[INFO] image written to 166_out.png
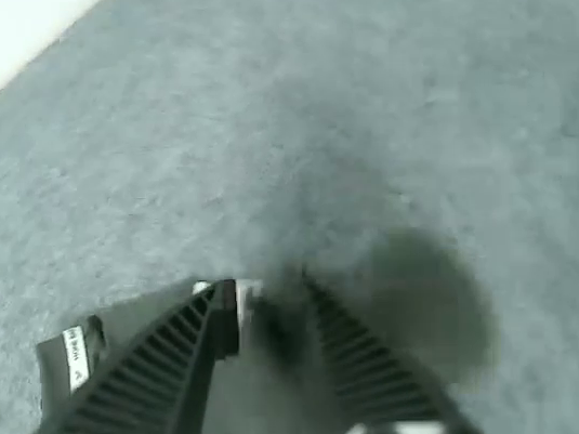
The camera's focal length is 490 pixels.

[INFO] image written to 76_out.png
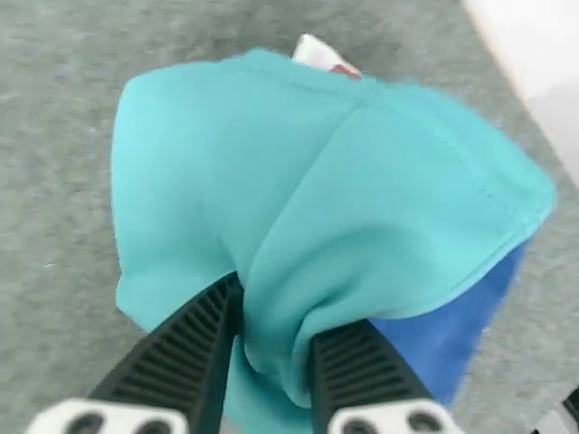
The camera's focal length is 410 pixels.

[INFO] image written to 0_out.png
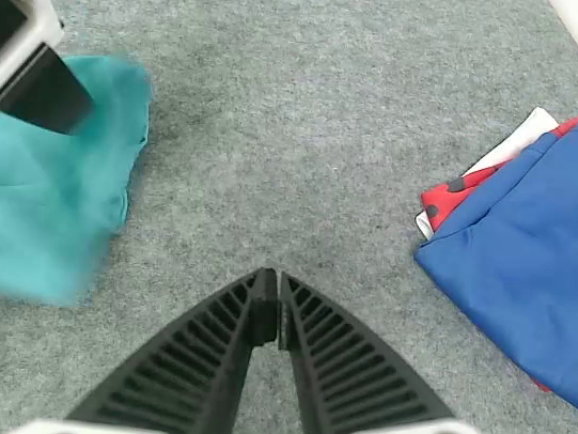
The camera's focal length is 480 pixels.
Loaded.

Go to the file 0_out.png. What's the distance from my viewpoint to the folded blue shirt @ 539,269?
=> The scene depth at the folded blue shirt @ 539,269 is 29.6 cm.
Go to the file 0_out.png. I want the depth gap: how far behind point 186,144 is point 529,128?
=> How much farther point 529,128 is than point 186,144 from the camera: 7.5 cm.
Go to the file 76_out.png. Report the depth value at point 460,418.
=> In camera coordinates, point 460,418 has a depth of 27.7 cm.
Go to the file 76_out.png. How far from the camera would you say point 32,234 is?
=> The distance between the lens and point 32,234 is 23.5 cm.
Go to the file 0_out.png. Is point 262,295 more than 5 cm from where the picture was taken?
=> yes
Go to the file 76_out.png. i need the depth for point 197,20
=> The camera sees point 197,20 at a depth of 26.5 cm.
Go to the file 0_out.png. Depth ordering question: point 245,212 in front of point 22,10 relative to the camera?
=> no
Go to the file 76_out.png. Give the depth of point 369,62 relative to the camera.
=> Point 369,62 appears at a camera distance of 28.6 cm.
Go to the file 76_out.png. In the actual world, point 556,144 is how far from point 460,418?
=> distance from point 556,144 to point 460,418 is roughly 21.7 cm
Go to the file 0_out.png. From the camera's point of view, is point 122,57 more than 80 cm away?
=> no
